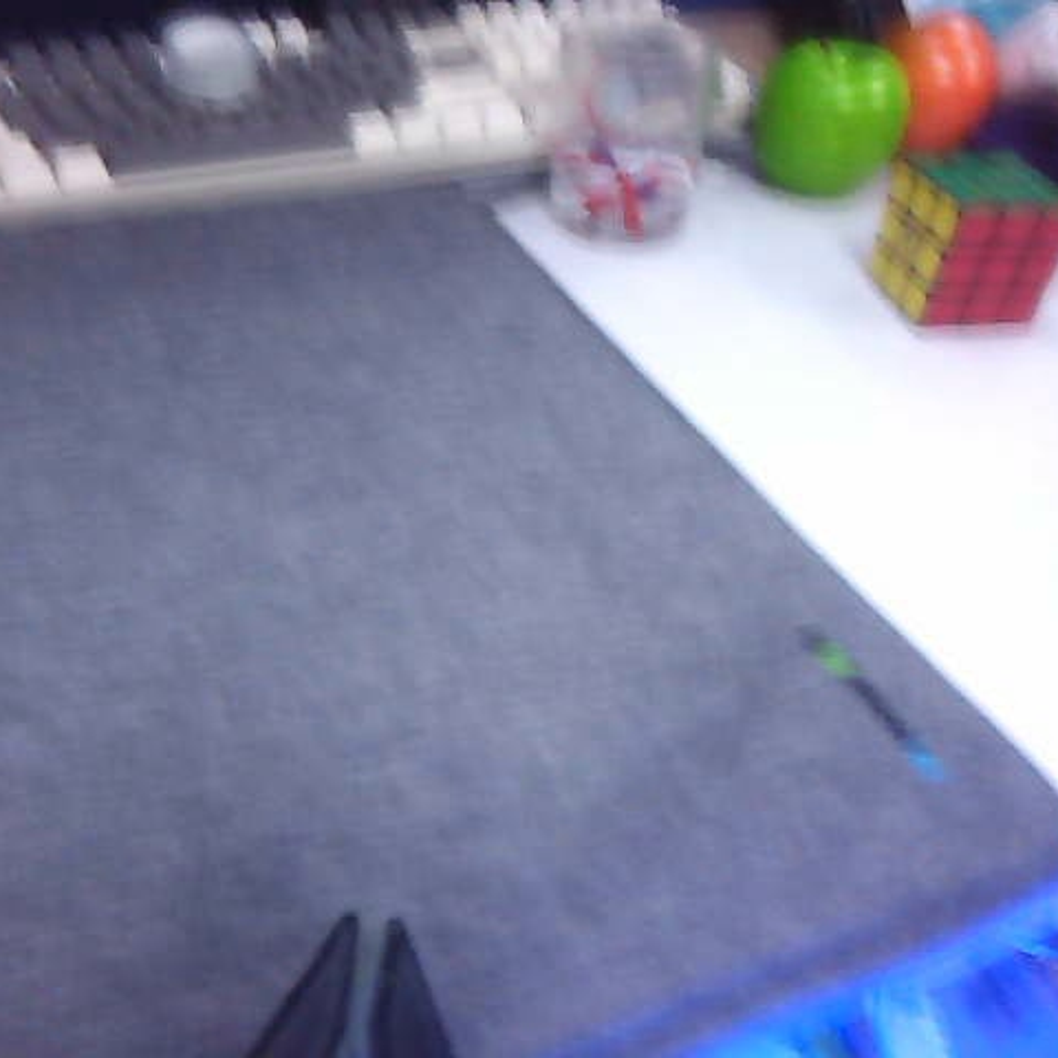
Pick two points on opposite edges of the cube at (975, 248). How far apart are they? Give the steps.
Real size ≈ 7.7 cm
Endpoints: (975, 153), (975, 322)
Size in pixels = 322 − 153 = 169 px
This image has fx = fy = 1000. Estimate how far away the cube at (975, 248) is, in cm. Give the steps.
Depth = focal length × real size ÷ size in pixels = 1000 × 7.7 ÷ 169 = 45.6 cm
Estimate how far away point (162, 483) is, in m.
0.31
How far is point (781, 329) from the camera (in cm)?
44.8
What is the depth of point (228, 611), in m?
0.27
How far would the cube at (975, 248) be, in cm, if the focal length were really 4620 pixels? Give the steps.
Depth = focal length × real size ÷ size in pixels = 4620 × 7.7 ÷ 169 = 210.5 cm
